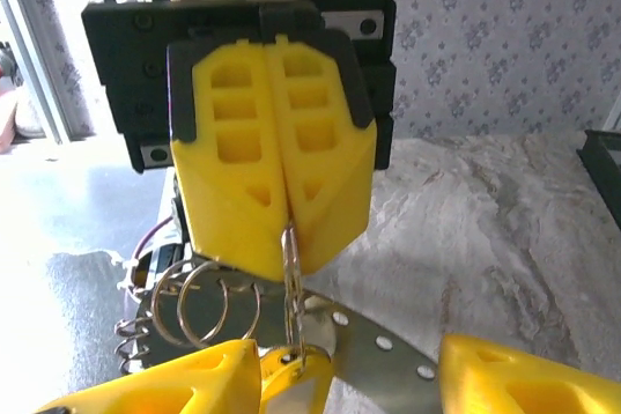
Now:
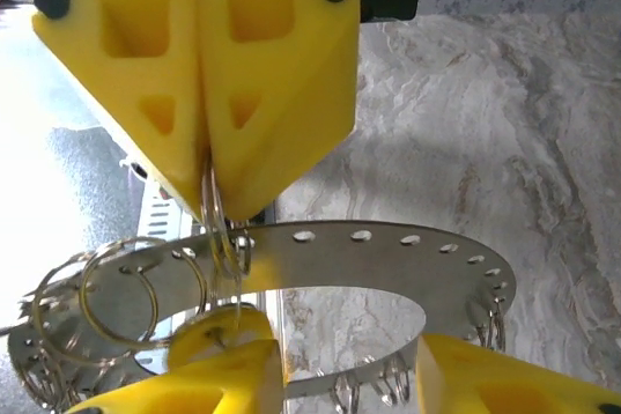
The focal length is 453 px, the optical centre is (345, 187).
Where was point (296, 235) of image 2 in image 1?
moved
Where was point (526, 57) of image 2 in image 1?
[494, 173]
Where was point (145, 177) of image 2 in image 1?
[140, 299]
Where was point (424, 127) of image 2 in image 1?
[406, 242]
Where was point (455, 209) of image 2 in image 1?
[439, 320]
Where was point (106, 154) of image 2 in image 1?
[105, 277]
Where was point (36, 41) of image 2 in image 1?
[44, 171]
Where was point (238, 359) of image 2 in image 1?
on the gripper
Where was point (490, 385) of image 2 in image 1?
on the gripper
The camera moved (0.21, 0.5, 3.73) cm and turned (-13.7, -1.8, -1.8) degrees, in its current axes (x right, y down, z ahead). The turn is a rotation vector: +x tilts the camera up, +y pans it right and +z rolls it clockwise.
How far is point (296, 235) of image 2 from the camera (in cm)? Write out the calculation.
Match in image 1: it moved, so can't triangulate
Depth by eye ≈ 9.0 cm
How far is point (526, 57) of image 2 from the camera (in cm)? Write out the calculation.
Match in image 1: (494, 173)
Lens distortion: small
Without the rotation = (494, 173) rotated by (13.7, 1.8, 1.8) degrees = (518, 66)
Parallax in y = 66 - 57 = 9 px, too small to triangulate
Depth by eye ≈ 63.9 cm
